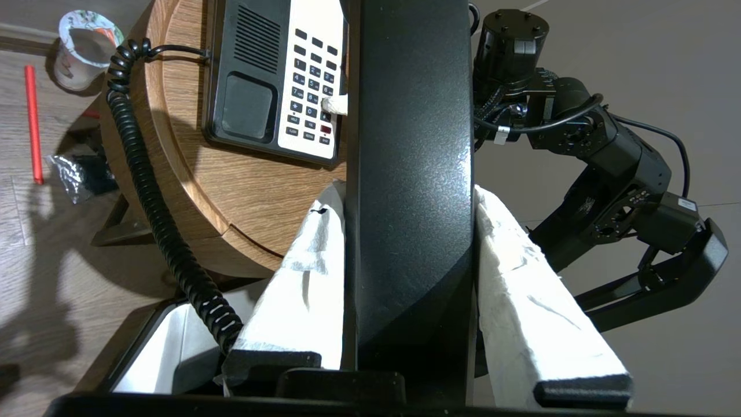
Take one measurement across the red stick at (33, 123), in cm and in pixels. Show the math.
Physical size ~ 23.7 cm
Edges: (29, 65), (38, 184)
Apparent size = sqrt((38 - 29)**2 + (184 - 65)**2) = 119 px
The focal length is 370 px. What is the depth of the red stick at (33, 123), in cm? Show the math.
Distance from the camera = focal length * physical size / apparent size = 370 * 23.7 / 119 = 73.7 cm
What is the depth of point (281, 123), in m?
0.387
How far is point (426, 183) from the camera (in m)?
0.094
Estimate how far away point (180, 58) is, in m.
0.347
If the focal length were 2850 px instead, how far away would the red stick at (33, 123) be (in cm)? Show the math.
Distance from the camera = focal length * physical size / apparent size = 2850 * 23.7 / 119 = 567.6 cm
